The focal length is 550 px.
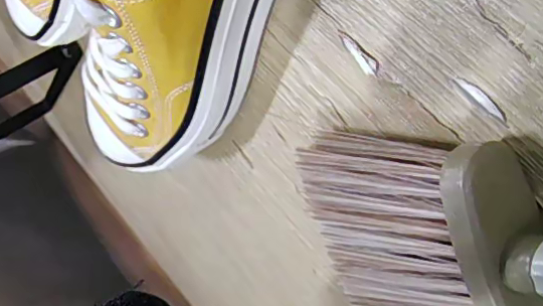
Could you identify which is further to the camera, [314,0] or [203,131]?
[203,131]

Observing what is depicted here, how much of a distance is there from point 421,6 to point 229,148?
0.147 metres

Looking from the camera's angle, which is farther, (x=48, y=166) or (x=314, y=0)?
(x=48, y=166)

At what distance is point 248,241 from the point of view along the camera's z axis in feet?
1.132

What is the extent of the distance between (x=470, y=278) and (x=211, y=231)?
0.764 ft

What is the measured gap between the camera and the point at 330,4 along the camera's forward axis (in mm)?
206

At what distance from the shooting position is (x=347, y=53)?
8.28 inches

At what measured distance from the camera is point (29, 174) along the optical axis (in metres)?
0.552

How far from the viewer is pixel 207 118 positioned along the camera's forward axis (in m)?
0.249

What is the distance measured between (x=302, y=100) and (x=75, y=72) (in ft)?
0.907

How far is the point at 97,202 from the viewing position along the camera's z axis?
55.5cm

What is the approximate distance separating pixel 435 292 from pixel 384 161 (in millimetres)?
47

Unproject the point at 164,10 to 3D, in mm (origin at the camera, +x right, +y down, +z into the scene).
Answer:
(-37, -47, 192)

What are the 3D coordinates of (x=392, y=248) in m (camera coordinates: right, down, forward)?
(0.041, 0.034, 0.206)

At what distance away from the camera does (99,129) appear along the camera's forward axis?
12.03 inches

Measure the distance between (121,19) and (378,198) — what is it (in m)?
0.110

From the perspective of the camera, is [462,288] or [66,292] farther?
[66,292]

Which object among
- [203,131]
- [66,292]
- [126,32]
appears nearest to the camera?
[126,32]

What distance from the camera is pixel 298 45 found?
22.7cm

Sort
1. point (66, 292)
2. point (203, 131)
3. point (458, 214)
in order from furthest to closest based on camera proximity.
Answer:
point (66, 292)
point (203, 131)
point (458, 214)

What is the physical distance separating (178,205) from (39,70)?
0.481ft

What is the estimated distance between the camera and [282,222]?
0.300m

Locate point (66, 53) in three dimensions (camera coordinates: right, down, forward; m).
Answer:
(-0.159, -0.078, 0.425)
